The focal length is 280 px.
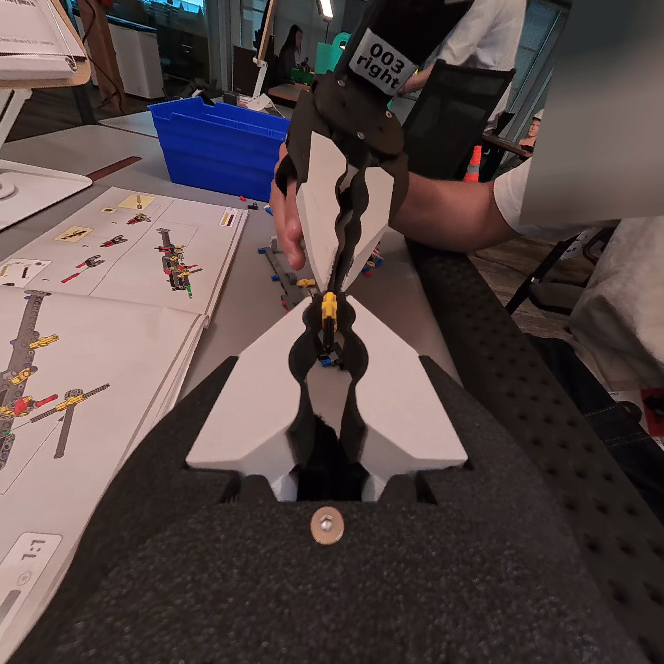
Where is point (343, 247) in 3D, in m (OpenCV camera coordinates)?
(0.008, -0.056, 0.187)

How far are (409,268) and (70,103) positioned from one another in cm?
462.4

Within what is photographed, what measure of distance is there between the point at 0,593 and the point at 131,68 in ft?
18.063

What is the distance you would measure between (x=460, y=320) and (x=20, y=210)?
52.2 centimetres

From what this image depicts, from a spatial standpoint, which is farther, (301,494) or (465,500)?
(301,494)

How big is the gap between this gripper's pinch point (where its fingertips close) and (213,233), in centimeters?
29.6

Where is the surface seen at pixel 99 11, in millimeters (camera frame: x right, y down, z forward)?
(-2356, -3251, 2826)

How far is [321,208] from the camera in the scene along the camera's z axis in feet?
0.534

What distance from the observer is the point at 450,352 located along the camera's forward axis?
301mm

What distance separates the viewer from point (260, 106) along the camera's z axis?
1174mm

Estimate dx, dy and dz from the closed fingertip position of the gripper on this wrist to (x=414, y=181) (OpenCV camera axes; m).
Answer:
(0.103, -0.174, 0.196)

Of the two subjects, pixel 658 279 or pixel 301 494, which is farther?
pixel 658 279

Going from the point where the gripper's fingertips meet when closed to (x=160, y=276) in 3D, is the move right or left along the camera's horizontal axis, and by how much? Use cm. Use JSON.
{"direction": "left", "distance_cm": 17.7}

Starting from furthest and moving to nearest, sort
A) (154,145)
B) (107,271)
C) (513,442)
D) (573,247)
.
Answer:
(573,247) > (154,145) > (107,271) > (513,442)

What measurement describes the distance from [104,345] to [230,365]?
18.0 cm

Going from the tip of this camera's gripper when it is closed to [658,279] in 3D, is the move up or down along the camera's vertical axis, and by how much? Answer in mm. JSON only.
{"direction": "up", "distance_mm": 42}

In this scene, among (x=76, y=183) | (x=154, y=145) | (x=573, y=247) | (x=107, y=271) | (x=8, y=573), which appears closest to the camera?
(x=8, y=573)

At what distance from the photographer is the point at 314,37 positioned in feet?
16.325

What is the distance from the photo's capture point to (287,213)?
0.625 feet

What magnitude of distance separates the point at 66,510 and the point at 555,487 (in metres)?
0.294

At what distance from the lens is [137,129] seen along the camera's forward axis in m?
0.655

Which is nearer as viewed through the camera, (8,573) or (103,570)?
(103,570)

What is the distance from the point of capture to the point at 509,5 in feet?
4.228

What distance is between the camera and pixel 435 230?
39.6cm

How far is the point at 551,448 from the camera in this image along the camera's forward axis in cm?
21.1

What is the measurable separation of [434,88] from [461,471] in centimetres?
162.9

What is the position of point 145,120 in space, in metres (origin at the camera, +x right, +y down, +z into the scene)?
(-0.482, -0.548, 0.722)
